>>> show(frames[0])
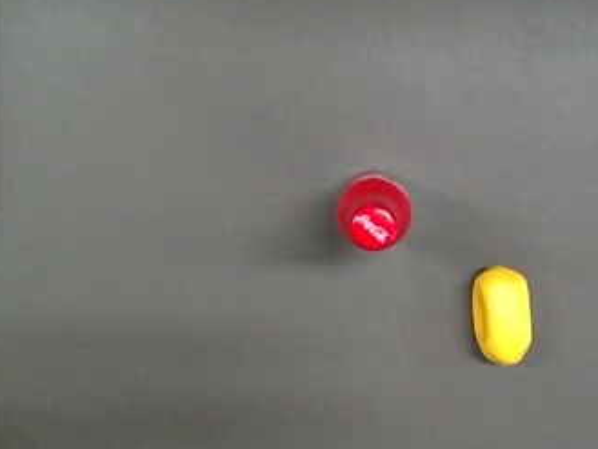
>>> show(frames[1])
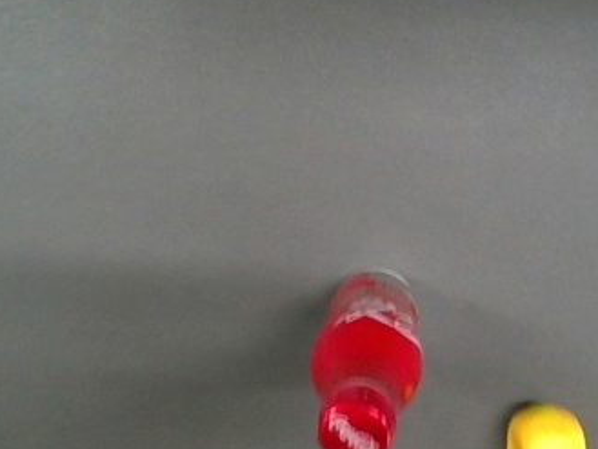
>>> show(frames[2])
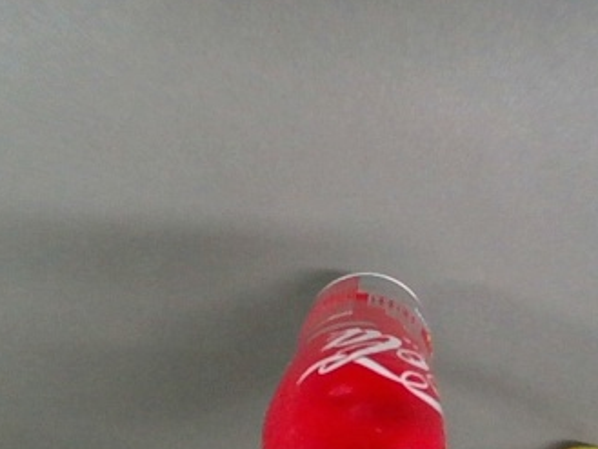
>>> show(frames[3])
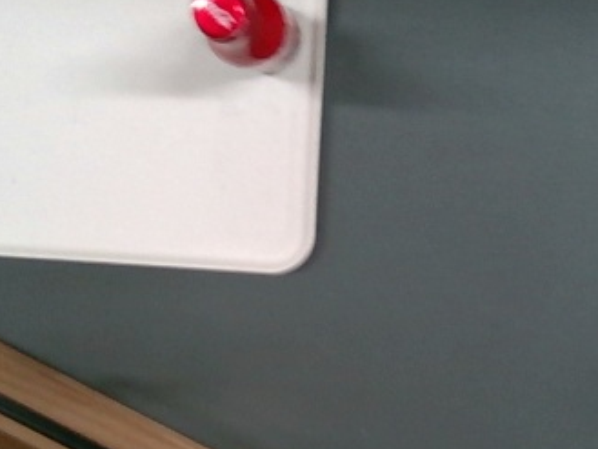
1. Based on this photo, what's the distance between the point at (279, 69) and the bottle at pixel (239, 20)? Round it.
roughly 18 centimeters
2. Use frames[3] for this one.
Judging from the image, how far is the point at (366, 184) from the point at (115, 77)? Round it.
That's roughly 21 centimeters.
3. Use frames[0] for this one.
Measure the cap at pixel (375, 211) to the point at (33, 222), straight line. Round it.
Approximately 34 centimeters.
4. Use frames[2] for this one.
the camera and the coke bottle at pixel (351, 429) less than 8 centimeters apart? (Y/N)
N.
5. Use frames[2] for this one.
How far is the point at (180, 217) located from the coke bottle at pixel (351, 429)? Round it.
Approximately 23 centimeters.
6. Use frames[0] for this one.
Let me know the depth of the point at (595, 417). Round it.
The camera is 59 centimeters from the point at (595, 417).
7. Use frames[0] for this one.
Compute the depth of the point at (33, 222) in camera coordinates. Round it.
Roughly 61 centimeters from the viewpoint.
